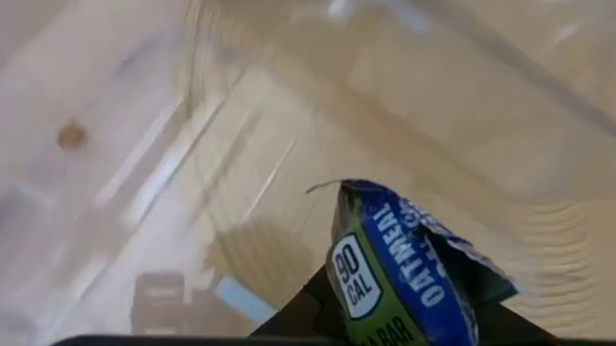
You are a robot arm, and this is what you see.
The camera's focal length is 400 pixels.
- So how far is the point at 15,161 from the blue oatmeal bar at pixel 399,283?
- About 17.2 centimetres.
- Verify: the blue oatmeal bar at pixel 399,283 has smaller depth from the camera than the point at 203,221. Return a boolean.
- True
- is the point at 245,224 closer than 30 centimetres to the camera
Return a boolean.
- True
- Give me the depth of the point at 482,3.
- About 22.4 centimetres.
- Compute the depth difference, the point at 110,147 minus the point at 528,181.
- About -3.4 centimetres.
